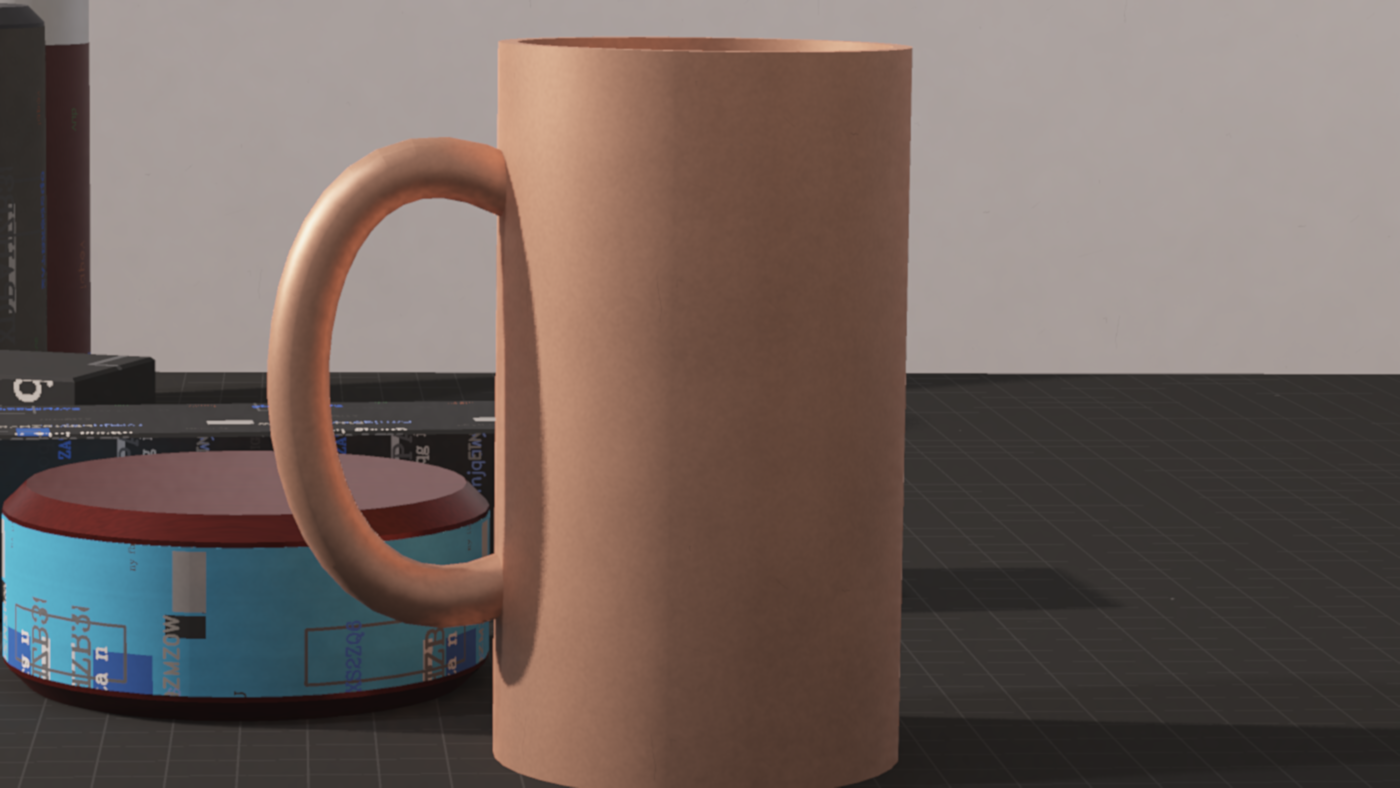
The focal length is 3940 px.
**Tell me how far into the scene the can at pixel (224, 589) sits, measured from the camera. Roughly is fine.**
Its depth is about 65cm.

**When you look at this picture and think about how far things are from the camera, which would you say is nearer, point (261, 643) or point (248, 406)?**
point (261, 643)

**What's the z-distance of point (524, 703) from the camera? Roughly is fine.**
I'd say 62cm.

**How far off is the mug at pixel (659, 406) from whoever took this picture? Roughly is fine.**
Looks like 60cm.

**Work out how far the mug at pixel (659, 406) is from the can at pixel (224, 589). Roughly is fine.**
They're about 9cm apart.

**So how far is point (524, 703) from point (338, 340)? Roughly is fine.**
I'd say 274cm.

**For this photo, is point (1045, 339) or point (1191, 381) closer to the camera?**
Point (1191, 381) is closer.

**Which of these two is further from the camera: point (338, 340), point (980, 715)?**
Point (338, 340) is the more distant one.

